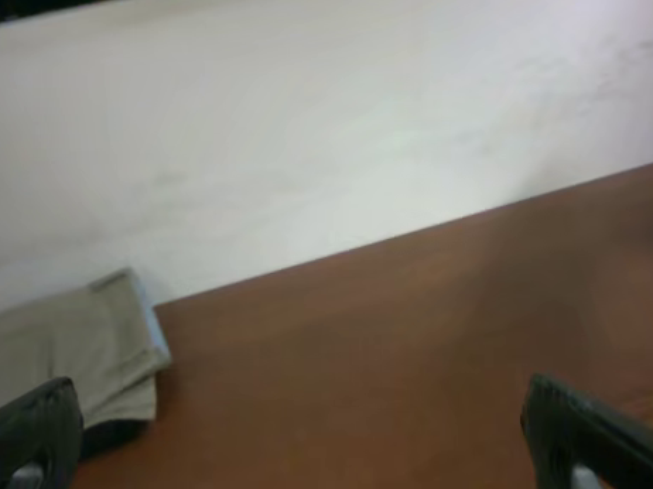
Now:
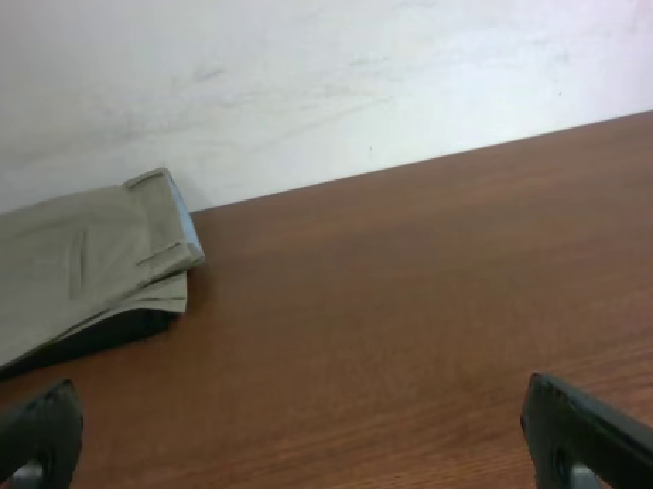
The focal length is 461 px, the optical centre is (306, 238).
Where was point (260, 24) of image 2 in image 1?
[215, 134]
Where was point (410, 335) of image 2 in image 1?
[366, 428]
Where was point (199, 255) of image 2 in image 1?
[166, 358]
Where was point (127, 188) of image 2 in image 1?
[93, 290]
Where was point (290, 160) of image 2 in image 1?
[249, 251]
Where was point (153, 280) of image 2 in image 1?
[123, 389]
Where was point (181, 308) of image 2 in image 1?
[151, 415]
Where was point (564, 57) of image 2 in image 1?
[487, 147]
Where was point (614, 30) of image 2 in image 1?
[526, 123]
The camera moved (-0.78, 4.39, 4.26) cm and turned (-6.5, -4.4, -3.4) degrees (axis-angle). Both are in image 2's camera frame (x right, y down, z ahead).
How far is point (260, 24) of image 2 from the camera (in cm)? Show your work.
Same point in image 1: (215, 134)
Lens distortion: small
Without the rotation = (215, 134) rotated by (6.5, 4.4, 3.4) degrees = (257, 75)
Shift in y = 75 - 24 = 51 px
Pixels from centre = 75 - 238 = -163 px
Depth = (focal length · move down - pixels from centre · move ahead) / shift = (461 · 4.39 - (-163) · 4.26) / 51 = (2023.79 - (-694.38)) / 51 = 2718.17 / 51 = 53.3 cm
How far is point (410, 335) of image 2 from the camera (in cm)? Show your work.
Same point in image 1: (366, 428)
Lens distortion: small
Without the rotation = (366, 428) rotated by (6.5, 4.4, 3.4) degrees = (390, 375)
Shift in y = 375 - 335 = 40 px
Pixels from centre = 375 - 238 = 137 px
Depth = (focal length · move down - pixels from centre · move ahead) / shift = (461 · 4.39 - 137 · 4.26) / 40 = (2023.79 - 583.62) / 40 = 1440.17 / 40 = 36.0 cm
